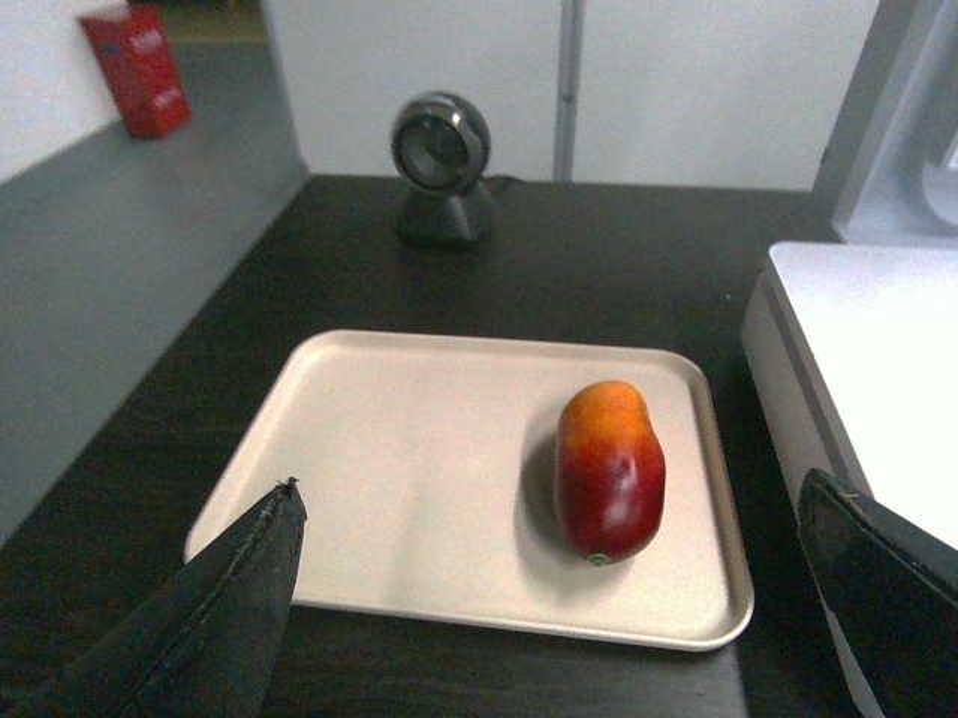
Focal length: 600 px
In the depth comparison of the dark red mango seen at (609, 471) and the round black scanner seen at (442, 166), the closer one is the dark red mango.
Edge to edge, the beige tray seen at (406, 450) spans 12.0 inches.
From the viewpoint of this photo, the beige tray seen at (406, 450) is 15.4 inches away.
The dark red mango seen at (609, 471) has a width of 2.3 inches.
